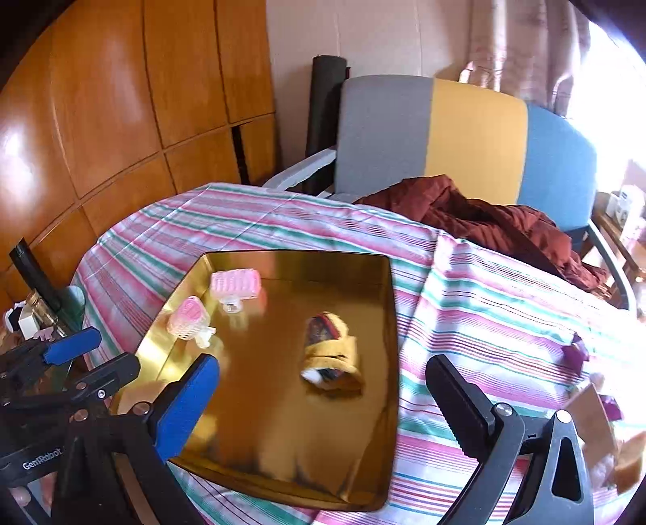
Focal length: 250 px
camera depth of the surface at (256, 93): 1005 millimeters
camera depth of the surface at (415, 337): 274 millimeters
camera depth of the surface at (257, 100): 1036 millimeters
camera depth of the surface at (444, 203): 538 millimeters
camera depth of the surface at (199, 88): 718 millimeters
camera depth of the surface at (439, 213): 521 millimeters
